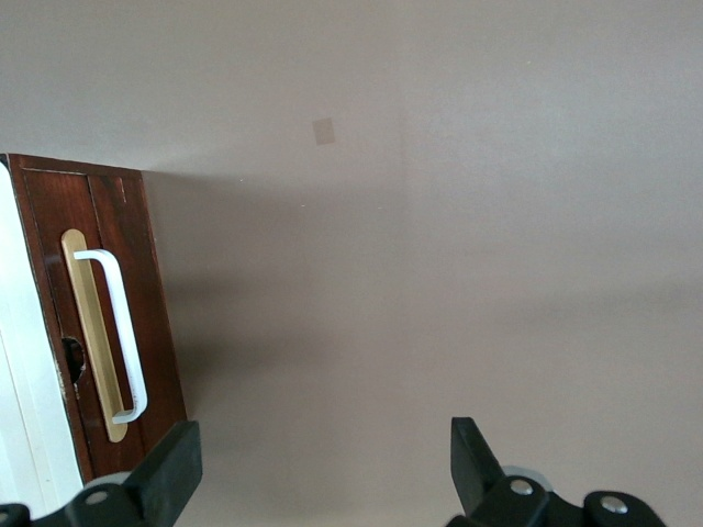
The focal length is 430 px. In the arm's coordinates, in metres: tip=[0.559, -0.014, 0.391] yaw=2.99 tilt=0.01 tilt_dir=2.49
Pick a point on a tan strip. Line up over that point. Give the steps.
Tan strip: at (95, 336)
Going straight down, the gripper lands at: (340, 258)
Gap right in the picture ~ -0.226 m
Gap up in the picture ~ -0.047 m
Picture right, in the arm's axes = (cos(yaw), sin(yaw)) = (cos(2.99), sin(2.99)) = (-0.989, 0.151)
Picture up, in the arm's axes = (-sin(yaw), cos(yaw)) = (-0.151, -0.989)
Move = gap right * picture right + gap up * picture up = -0.226 * (-0.989, 0.151) + (-0.047) * (-0.151, -0.989) = (0.231, 0.012) m
Target = tip + move = (0.559, -0.014) + (0.231, 0.012) = (0.790, -0.002) m
Length of the move = sqrt(0.231**2 + 0.012**2) = 0.231 m
Already lined up (within 0.02 m)? 0.231 >= 0.02, so no
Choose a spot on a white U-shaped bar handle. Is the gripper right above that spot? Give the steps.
White U-shaped bar handle: at (126, 339)
Going straight down, the gripper lands at: (340, 258)
Gap right in the picture ~ -0.200 m
Gap up in the picture ~ -0.053 m
Picture right, in the arm's axes = (cos(yaw), sin(yaw)) = (cos(2.99), sin(2.99)) = (-0.989, 0.151)
Picture up, in the arm's axes = (-sin(yaw), cos(yaw)) = (-0.151, -0.989)
Move = gap right * picture right + gap up * picture up = -0.200 * (-0.989, 0.151) + (-0.053) * (-0.151, -0.989) = (0.206, 0.022) m
Target = tip + move = (0.559, -0.014) + (0.206, 0.022) = (0.765, 0.008) m
Length of the move = sqrt(0.206**2 + 0.022**2) = 0.207 m
Lined up (within 0.02 m)? 0.207 >= 0.02, so no
